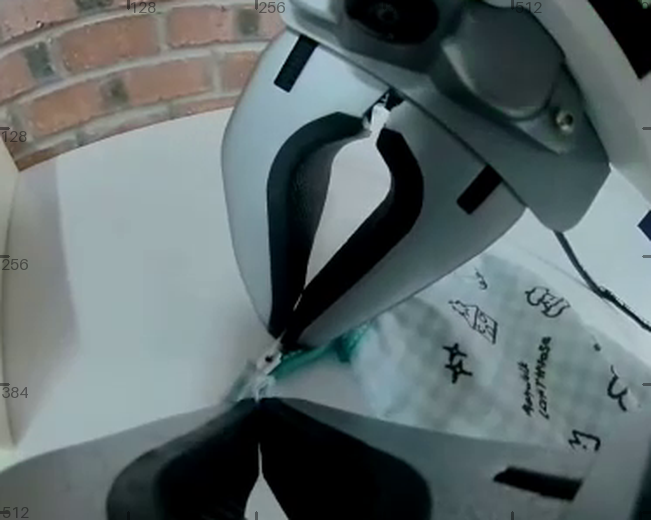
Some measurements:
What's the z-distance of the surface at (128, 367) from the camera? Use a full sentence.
From where the picture was taken, the surface at (128, 367) is about 9.7 cm away.
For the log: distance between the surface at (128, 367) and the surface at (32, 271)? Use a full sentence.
The surface at (128, 367) and the surface at (32, 271) are 11.5 cm apart.
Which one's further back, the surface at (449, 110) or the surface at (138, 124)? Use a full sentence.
Of the pair the surface at (449, 110) and the surface at (138, 124), the one farther out is the surface at (138, 124).
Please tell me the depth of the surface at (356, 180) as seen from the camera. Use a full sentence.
The camera sees the surface at (356, 180) at a depth of 24.1 cm.
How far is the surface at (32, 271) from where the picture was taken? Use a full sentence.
The depth of the surface at (32, 271) is 11.0 cm.
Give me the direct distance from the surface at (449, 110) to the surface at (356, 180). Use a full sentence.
The actual distance between the surface at (449, 110) and the surface at (356, 180) is close to 16.1 cm.
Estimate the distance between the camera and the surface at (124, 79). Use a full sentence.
The surface at (124, 79) appears at a camera distance of 21.3 cm.
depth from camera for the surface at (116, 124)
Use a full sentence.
The camera sees the surface at (116, 124) at a depth of 23.8 cm.
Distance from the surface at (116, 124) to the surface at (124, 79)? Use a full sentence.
The 3D distance between the surface at (124, 79) and the surface at (116, 124) comes to 5.8 cm.
